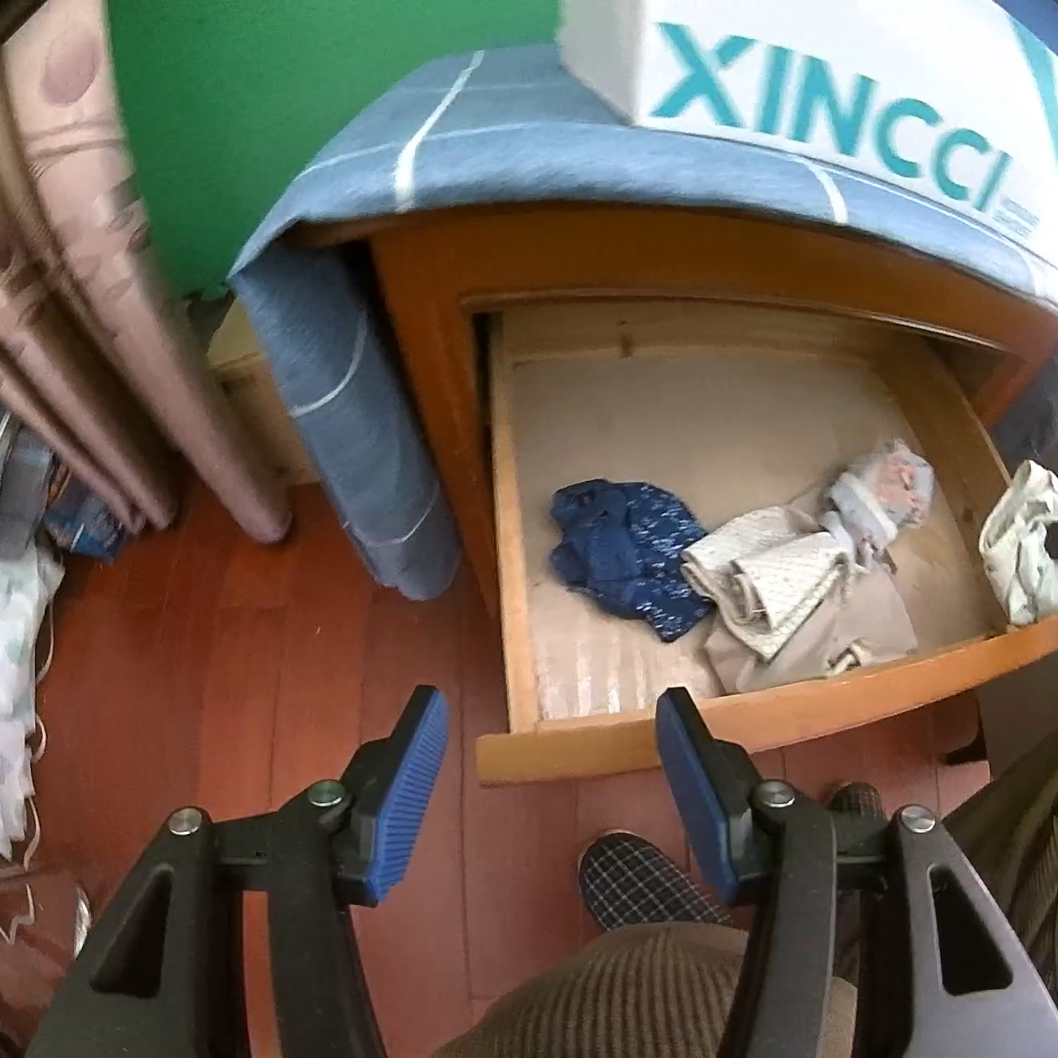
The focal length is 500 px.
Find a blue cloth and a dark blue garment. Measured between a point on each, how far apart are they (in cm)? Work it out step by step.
Blue cloth: at (558, 155), depth ≈ 10.1 cm
Dark blue garment: at (624, 554), depth ≈ 26.3 cm
Gap across the image ≈ 11.1 cm
Depth gap = 26.3 - 10.1 = 16.2 cm
Distance = sqrt(gap across the image^2 + depth gap^2) = sqrt(11.1^2 + 16.2^2) = 19.6 cm
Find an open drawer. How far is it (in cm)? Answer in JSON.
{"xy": [762, 723], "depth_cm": 13.5}
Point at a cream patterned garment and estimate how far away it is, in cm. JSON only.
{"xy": [769, 570], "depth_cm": 23.6}
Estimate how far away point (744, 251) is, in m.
0.18
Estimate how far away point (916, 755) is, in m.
0.47
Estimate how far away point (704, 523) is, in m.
0.31
